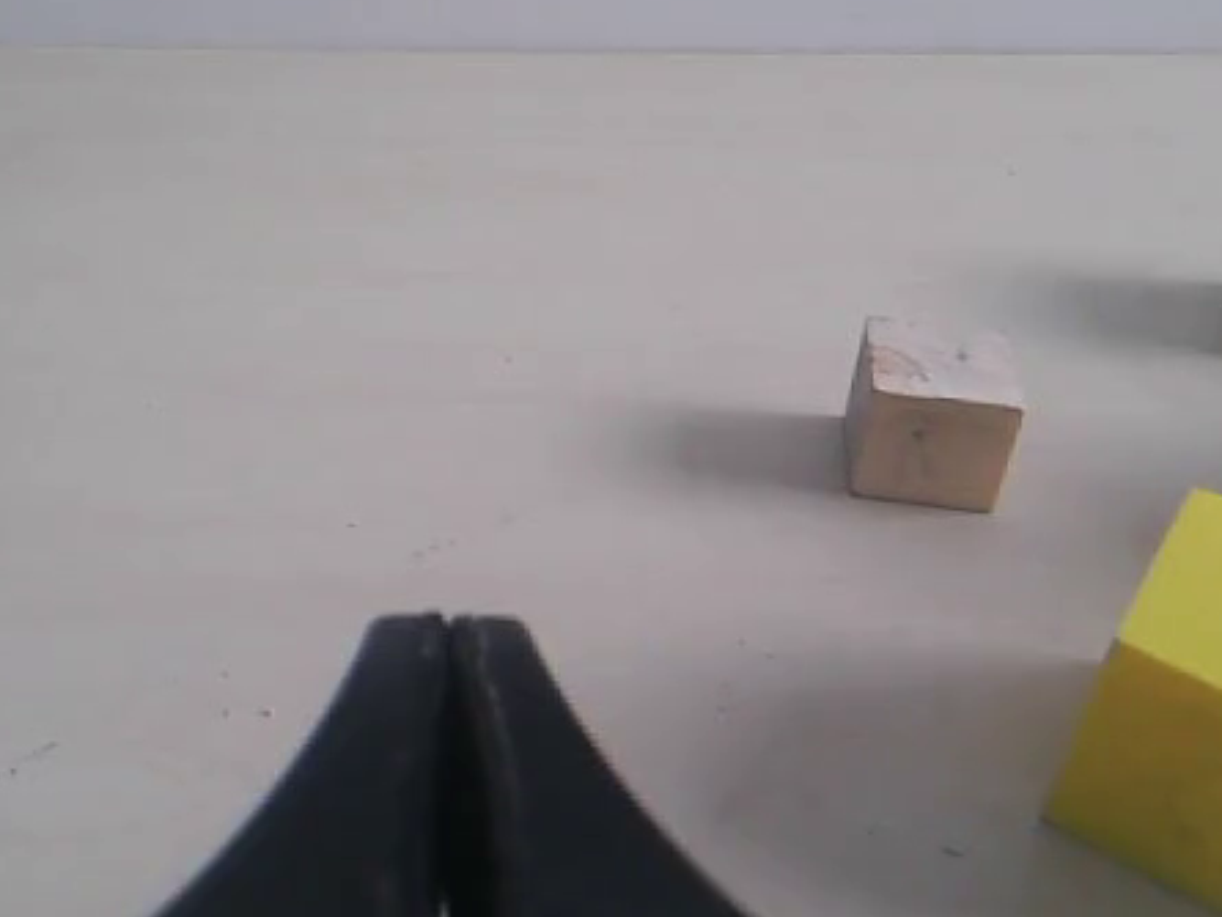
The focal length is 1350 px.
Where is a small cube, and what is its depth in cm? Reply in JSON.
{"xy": [935, 404], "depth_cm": 37.5}
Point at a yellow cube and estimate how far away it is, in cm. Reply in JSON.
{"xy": [1198, 767], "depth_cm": 27.6}
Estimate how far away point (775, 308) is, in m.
0.476
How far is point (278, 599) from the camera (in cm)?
36.5
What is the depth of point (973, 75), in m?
0.632
